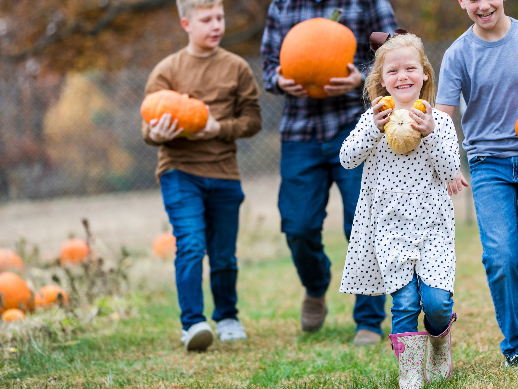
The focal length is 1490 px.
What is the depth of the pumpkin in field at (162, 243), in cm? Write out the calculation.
Opposite edges: (164, 232), (164, 259)
Physical span ≈ 24.4 cm
Span in the image = 259 - 232 = 27 px
Distance = focal length × physical span / span in the image = 1490 × 24.4 / 27 = 1346.5 cm
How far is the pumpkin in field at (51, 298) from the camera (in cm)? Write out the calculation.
Opposite edges: (34, 299), (68, 295)
Physical span ≈ 22.8 cm
Span in the image = √((68 - 34)² + (299 - 295)²) = 34 px
Distance = focal length × physical span / span in the image = 1490 × 22.8 / 34 = 999.2 cm
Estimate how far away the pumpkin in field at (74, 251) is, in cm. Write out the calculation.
Opposite edges: (60, 251), (89, 251)
Physical span ≈ 25.3 cm
Span in the image = 89 - 60 = 29 px
Distance = focal length × physical span / span in the image = 1490 × 25.3 / 29 = 1299.9 cm
